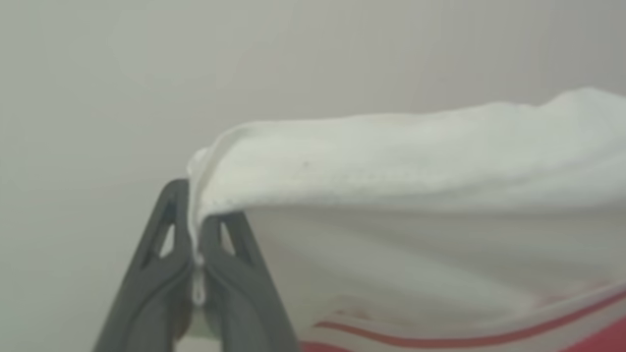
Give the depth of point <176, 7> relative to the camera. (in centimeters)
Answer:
33.2 cm
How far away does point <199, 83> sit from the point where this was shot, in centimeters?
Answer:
35.0 cm
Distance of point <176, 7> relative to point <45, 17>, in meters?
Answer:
0.095 m
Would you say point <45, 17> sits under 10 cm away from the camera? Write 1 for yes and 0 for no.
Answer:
0
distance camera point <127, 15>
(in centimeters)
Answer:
32.6 cm
